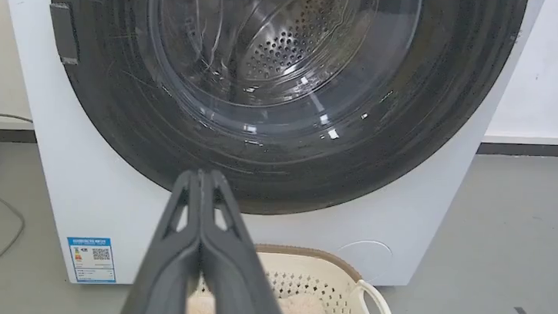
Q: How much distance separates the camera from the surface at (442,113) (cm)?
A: 50.1 cm
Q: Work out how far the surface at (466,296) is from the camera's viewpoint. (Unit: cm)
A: 78.9 cm
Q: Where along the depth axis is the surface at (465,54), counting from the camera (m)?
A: 0.468 m
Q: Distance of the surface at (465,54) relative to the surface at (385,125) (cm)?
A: 11.7 cm
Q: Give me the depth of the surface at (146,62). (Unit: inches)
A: 17.3 in
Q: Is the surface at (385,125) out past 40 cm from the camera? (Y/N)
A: Y
